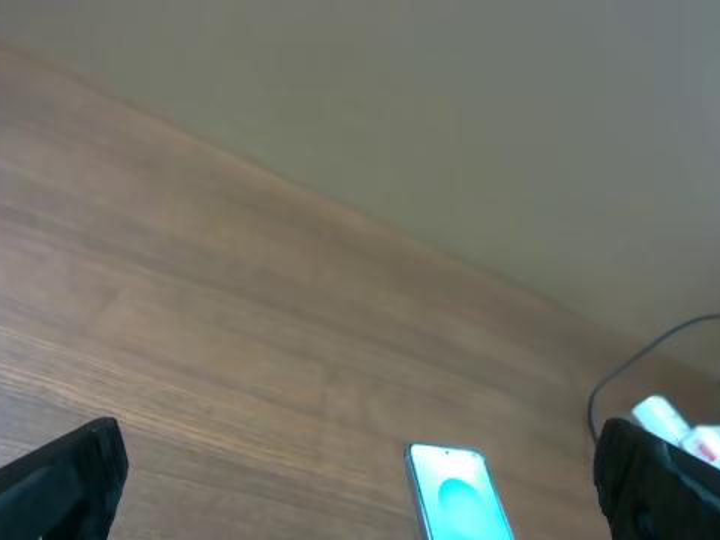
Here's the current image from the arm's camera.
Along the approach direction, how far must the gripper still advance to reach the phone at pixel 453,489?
6.6 inches
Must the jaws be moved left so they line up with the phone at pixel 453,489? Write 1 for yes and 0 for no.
0
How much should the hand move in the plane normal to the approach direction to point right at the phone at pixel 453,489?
right 2.4 inches; down 8.5 inches
